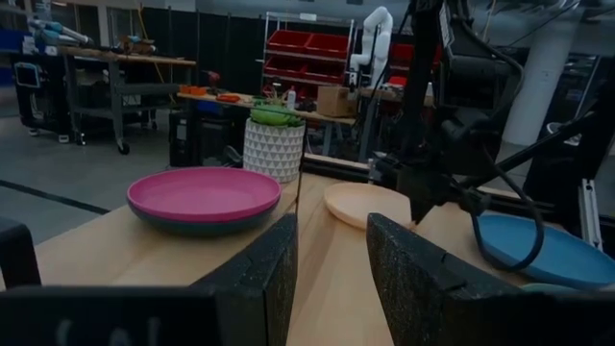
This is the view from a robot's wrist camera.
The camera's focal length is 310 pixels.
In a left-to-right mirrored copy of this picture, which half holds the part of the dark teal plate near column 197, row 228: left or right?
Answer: Right.
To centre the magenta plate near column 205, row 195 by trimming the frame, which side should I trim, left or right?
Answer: Right.
